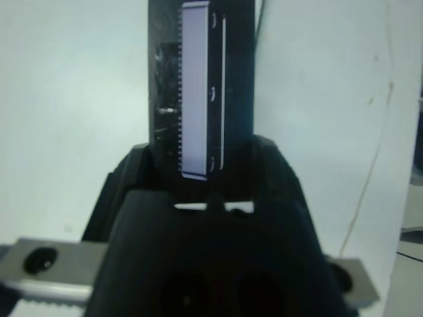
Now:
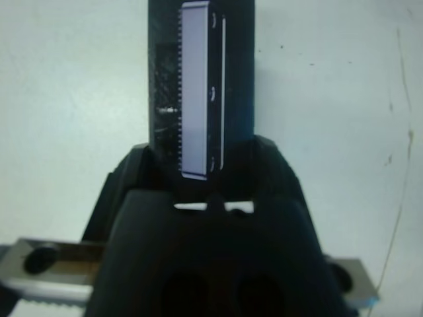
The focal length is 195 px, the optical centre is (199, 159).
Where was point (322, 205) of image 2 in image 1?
[307, 129]
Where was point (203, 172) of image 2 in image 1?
moved
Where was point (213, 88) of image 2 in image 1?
moved
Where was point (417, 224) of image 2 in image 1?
[392, 169]
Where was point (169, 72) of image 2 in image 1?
moved
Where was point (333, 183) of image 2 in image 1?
[319, 111]
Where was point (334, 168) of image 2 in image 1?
[322, 99]
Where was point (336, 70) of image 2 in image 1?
[332, 18]
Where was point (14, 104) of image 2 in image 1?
out of view
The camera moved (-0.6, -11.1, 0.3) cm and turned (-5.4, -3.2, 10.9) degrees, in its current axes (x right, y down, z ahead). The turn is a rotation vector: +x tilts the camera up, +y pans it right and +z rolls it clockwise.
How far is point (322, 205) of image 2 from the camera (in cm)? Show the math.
In image 1: (307, 129)
Lens distortion: small
With the camera's turn undone = (307, 129) rotated by (5.4, 3.2, -10.9) degrees = (315, 86)
Parallax in y = 86 - 205 = -119 px
Pixels from centre = 86 - 159 = -73 px
Depth = (focal length · move down - pixels from centre · move ahead) / parallax = (195 · (-11.1) - (-73) · 0.3) / (-119) = (-2164.5 - (-21.9)) / (-119) = -2142.6 / (-119) = 18.0 cm
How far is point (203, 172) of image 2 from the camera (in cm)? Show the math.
In image 1: it moved, so can't triangulate
Estimated depth ≈ 9.6 cm
